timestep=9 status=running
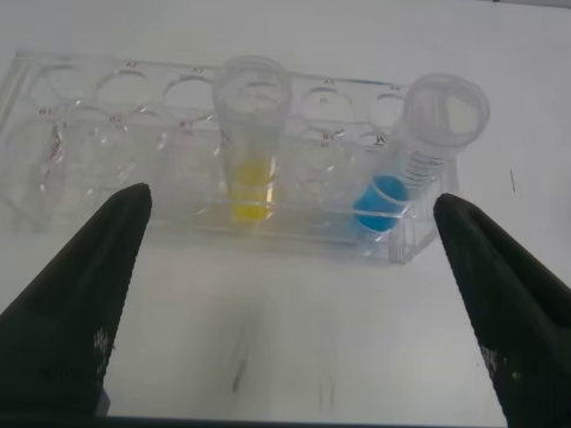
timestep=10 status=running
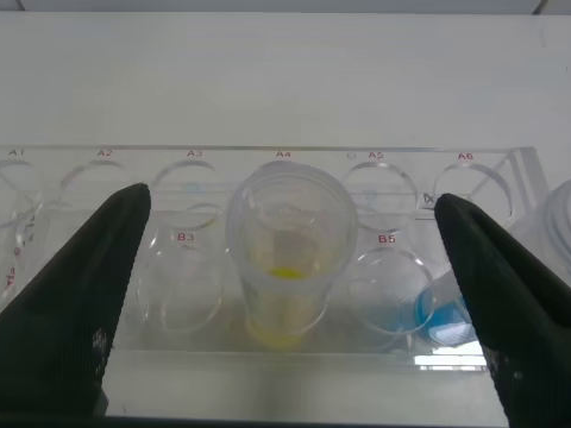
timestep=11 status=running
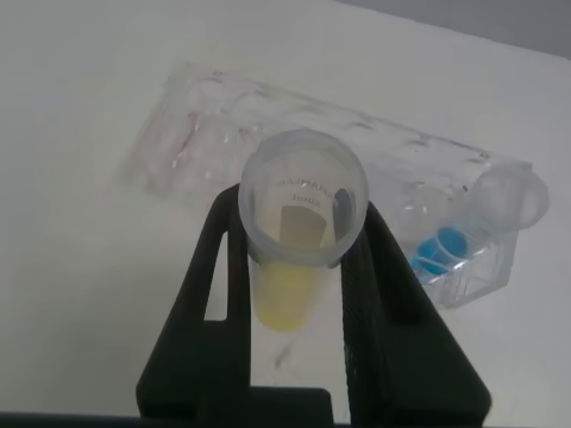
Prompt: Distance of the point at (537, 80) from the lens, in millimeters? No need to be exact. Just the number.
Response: 359

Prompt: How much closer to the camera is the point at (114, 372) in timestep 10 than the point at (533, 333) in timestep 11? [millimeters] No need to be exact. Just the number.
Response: 91

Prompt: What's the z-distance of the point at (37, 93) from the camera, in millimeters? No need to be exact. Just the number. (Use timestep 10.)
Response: 259

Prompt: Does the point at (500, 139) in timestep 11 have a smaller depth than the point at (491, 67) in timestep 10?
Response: no

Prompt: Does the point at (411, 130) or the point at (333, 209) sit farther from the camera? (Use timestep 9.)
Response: point at (333, 209)

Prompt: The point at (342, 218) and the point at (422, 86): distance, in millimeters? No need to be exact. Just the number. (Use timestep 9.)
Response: 118

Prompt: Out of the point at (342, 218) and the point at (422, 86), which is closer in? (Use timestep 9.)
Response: point at (422, 86)

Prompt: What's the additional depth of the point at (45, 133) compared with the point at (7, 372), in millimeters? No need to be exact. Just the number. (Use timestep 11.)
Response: 78

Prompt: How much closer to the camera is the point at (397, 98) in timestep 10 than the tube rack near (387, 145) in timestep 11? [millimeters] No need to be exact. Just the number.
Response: 61

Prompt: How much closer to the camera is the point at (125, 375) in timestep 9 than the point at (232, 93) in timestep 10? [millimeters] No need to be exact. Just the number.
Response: 55

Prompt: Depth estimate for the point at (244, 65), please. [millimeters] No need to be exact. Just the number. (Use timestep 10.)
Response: 278

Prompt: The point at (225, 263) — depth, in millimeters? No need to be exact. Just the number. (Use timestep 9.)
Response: 244

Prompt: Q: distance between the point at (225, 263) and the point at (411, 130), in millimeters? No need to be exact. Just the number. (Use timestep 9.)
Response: 141

